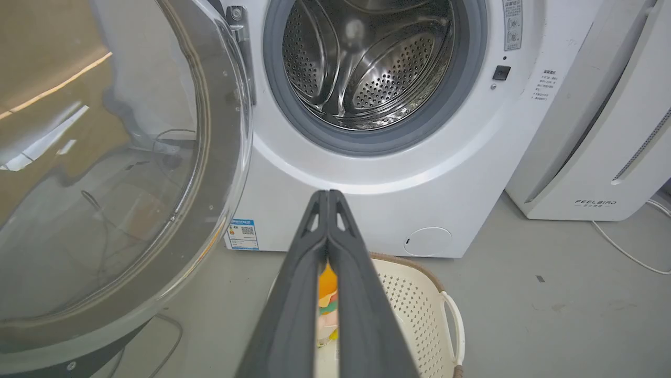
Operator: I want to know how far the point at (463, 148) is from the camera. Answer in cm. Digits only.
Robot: 47.5
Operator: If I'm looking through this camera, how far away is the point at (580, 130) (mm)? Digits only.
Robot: 640
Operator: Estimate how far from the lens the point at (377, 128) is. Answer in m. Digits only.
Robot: 0.495
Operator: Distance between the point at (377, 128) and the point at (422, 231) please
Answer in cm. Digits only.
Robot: 26.7
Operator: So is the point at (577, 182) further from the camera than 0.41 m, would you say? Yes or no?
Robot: Yes
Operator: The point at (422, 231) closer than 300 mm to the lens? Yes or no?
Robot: No
